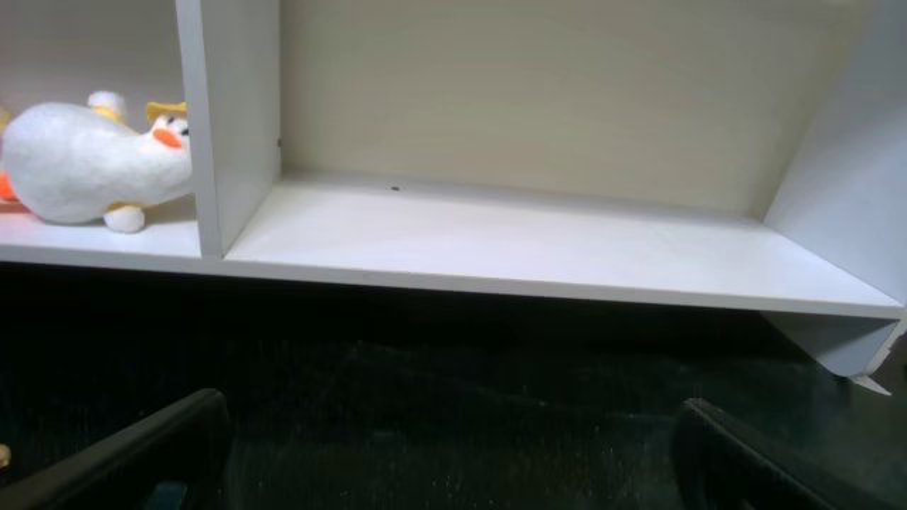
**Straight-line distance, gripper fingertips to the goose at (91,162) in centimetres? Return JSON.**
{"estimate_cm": 31.0}

